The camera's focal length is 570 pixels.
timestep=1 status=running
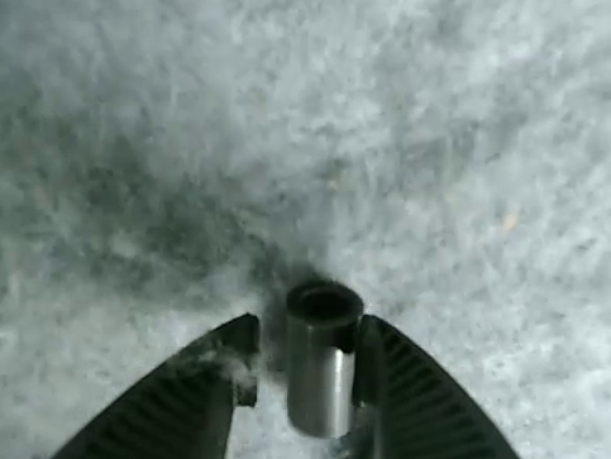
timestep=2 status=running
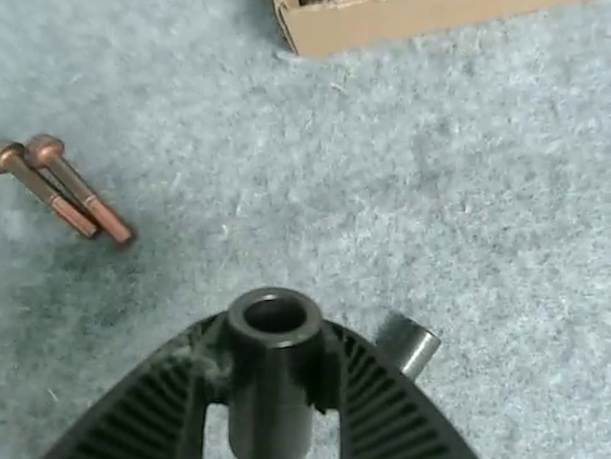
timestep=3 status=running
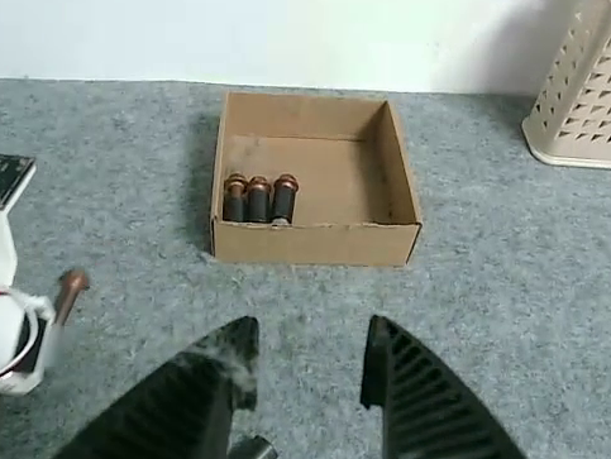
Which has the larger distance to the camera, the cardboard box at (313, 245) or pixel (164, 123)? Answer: I think pixel (164, 123).
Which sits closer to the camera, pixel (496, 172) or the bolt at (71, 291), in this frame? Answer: Looks like the bolt at (71, 291).
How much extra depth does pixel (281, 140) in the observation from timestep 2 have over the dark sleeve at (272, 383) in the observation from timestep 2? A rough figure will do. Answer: It's 181 mm farther away.
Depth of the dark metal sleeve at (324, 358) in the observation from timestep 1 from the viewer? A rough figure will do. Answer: Looks like 115 mm.
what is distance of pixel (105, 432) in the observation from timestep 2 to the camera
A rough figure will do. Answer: Pixel (105, 432) in the observation from timestep 2 sits about 89 mm away.
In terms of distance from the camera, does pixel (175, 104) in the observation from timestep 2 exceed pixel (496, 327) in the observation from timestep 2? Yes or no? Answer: Yes.
